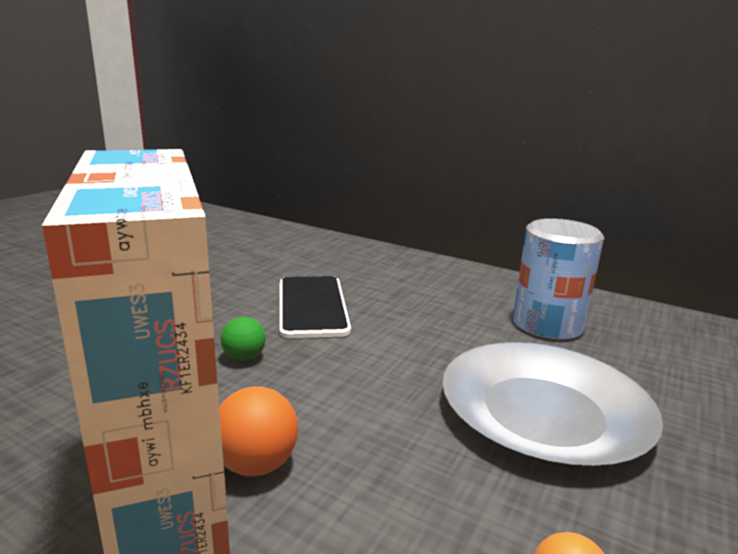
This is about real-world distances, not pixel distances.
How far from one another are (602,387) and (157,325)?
0.380 metres

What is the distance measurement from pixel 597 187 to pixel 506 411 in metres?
0.467

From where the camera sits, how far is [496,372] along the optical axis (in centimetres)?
48.1

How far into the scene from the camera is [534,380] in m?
0.479

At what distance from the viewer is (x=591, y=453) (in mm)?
379

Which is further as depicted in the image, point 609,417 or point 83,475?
point 609,417

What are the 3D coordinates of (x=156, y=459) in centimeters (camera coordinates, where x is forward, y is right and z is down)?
(23.6, -9.2, 7.9)

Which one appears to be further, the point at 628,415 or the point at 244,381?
the point at 244,381

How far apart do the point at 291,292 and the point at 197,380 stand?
396 mm

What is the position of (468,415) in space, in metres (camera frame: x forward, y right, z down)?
(0.406, 0.074, 0.103)

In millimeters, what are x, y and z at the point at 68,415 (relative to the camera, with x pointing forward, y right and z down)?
(414, -227, 105)

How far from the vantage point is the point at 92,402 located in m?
0.217

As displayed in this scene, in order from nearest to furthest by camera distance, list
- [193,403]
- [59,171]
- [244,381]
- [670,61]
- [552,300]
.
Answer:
[193,403]
[244,381]
[552,300]
[670,61]
[59,171]

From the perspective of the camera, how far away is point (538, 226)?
548 millimetres

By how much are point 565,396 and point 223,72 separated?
893 mm

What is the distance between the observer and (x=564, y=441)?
0.403 metres

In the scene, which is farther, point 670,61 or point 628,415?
point 670,61

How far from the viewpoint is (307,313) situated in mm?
575

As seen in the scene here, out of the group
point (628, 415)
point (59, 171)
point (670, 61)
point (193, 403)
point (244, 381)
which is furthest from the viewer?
point (59, 171)

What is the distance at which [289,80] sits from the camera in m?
0.985

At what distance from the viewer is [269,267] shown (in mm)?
717

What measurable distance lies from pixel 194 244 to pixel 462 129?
71.0 centimetres

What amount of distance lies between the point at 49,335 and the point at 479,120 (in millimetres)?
638
